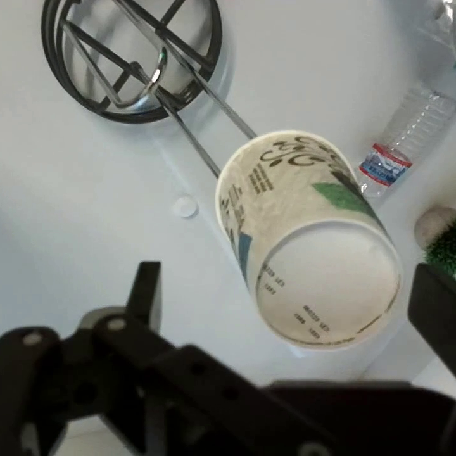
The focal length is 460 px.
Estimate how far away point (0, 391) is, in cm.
9.0
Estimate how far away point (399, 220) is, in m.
0.820
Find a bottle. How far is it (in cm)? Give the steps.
Location: (401, 145)
Edge pixels: (384, 130), (425, 158)
Apparent span = √((425 − 384)² + (158 − 130)²) = 50 px
Real span ≈ 6.6 cm
Distance from the camera = focal length × real span / apparent span = 460 × 6.6 / 50 = 60.7 cm
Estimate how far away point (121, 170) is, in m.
0.536
